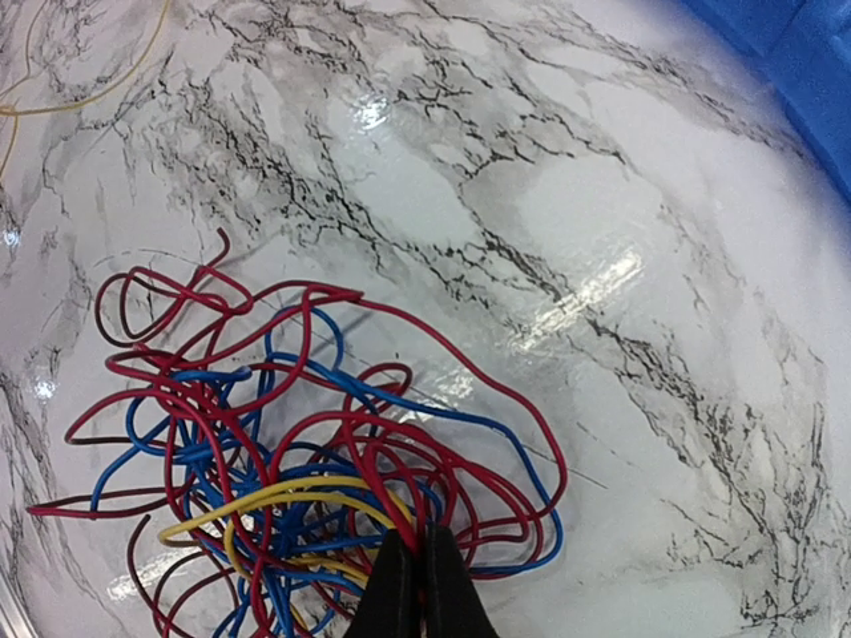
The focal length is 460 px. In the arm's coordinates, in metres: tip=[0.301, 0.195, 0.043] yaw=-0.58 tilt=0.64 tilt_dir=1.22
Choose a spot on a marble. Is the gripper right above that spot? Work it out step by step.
Marble: at (565, 180)
Going straight down, the gripper lands at: (435, 517)
Error right in the image ≈ 0.043 m
Error up in the image ≈ 0.099 m
Image right, in the arm's axes = (cos(yaw), sin(yaw)) = (cos(-0.58), sin(-0.58)) = (0.836, -0.548)
Image up, in the arm's axes = (-sin(yaw), cos(yaw)) = (0.548, 0.836)
Move = error right * image right + error up * image up = 0.043 * (0.836, -0.548) + 0.099 * (0.548, 0.836) = (0.090, 0.059) m
Target = tip + move = (0.301, 0.195) + (0.090, 0.059) = (0.391, 0.254) m
Distance to move = sqrt(0.090^2 + 0.059^2) = 0.108 m
Lined up (within 0.02 m)? 0.108 >= 0.02, so no
